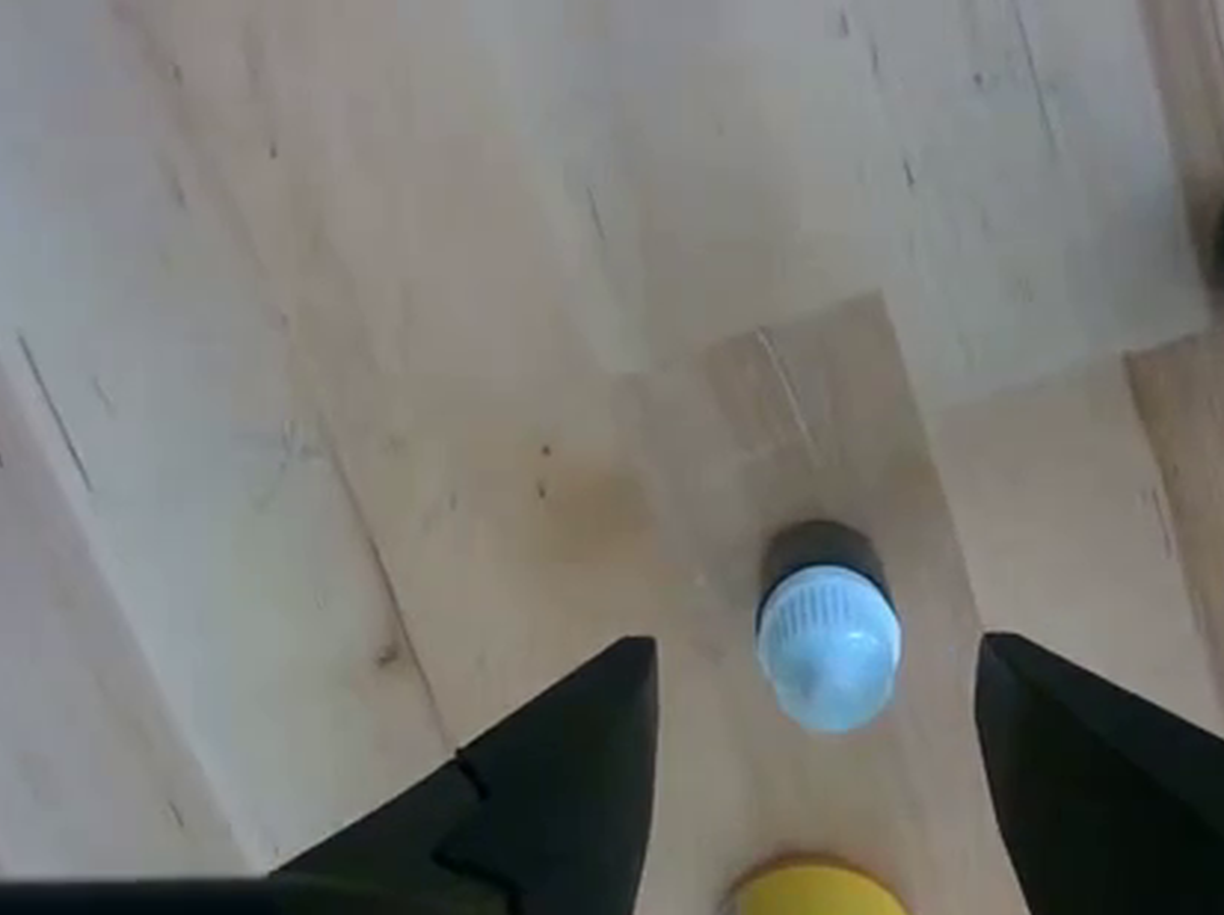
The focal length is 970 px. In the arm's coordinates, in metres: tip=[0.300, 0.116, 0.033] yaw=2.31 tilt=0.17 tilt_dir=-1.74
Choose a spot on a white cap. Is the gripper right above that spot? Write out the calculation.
White cap: at (828, 620)
Where the gripper would land: (843, 682)
Offset right in the picture ~ -0.002 m
Offset up in the picture ~ 0.006 m
Picture right, in the arm's axes = (cos(yaw), sin(yaw)) = (cos(2.31), sin(2.31)) = (-0.674, 0.739)
Picture up, in the arm's axes = (-sin(yaw), cos(yaw)) = (-0.739, -0.674)
Move = offset right * picture right + offset up * picture up = -0.002 * (-0.674, 0.739) + 0.006 * (-0.739, -0.674) = (-0.003, -0.006) m
Goal = tip + move = (0.300, 0.116) + (-0.003, -0.006) = (0.297, 0.110) m
Distance to move = sqrt((-0.003)**2 + (-0.006)**2) = 0.007 m
Lined up (within 0.02 m)? 0.007 < 0.02, so yes
